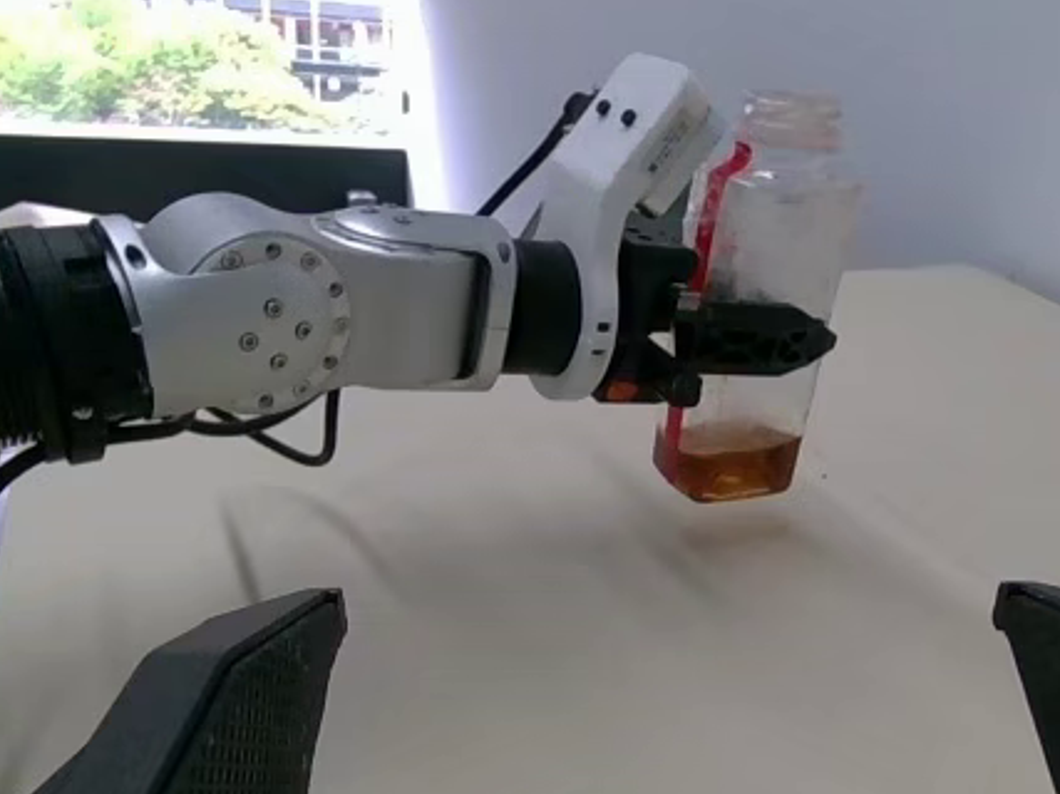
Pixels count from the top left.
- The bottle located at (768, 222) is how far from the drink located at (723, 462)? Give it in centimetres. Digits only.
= 10.7
